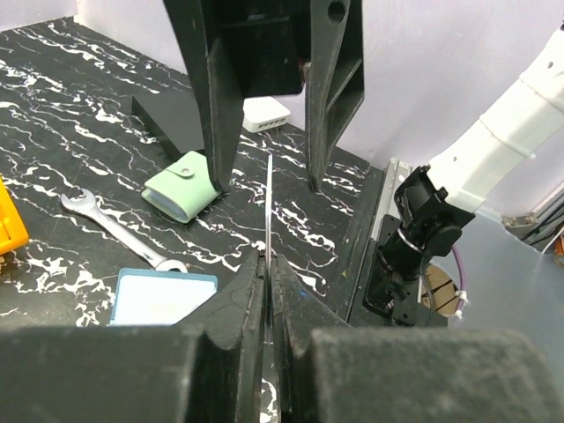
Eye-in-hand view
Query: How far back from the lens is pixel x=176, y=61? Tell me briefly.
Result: The camera is 30.9in from pixel x=176, y=61.
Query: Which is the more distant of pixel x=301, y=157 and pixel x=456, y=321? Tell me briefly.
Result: Pixel x=301, y=157 sits farther back.
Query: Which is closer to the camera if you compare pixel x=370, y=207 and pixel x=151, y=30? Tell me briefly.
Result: I'd say pixel x=370, y=207.
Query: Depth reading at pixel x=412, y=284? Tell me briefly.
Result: It's roughly 20.8in from the lens.
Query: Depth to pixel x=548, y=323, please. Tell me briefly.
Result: About 22.4in.
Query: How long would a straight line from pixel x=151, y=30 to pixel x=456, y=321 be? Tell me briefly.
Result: That's roughly 30.4in.
